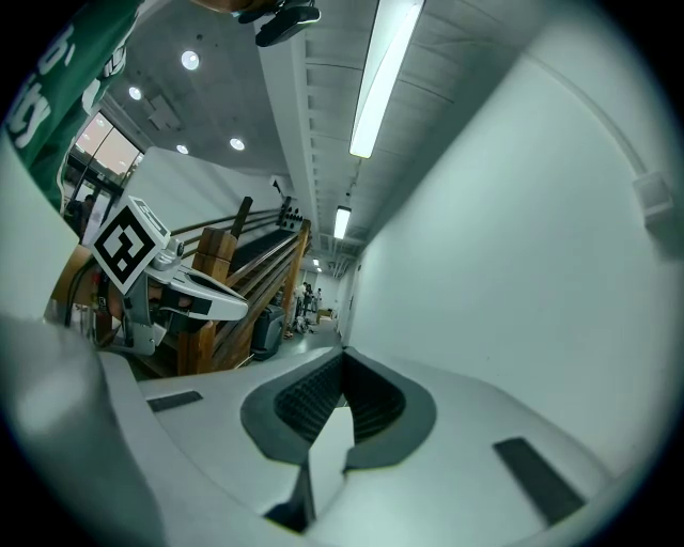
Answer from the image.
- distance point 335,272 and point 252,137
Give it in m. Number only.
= 3.53
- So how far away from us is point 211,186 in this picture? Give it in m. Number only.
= 1.94
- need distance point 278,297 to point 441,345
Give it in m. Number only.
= 2.70
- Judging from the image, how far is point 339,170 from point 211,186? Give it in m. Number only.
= 2.04
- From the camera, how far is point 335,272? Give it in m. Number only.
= 4.38
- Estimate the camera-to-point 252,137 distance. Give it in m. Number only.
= 2.00
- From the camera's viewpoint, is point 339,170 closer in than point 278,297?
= Yes
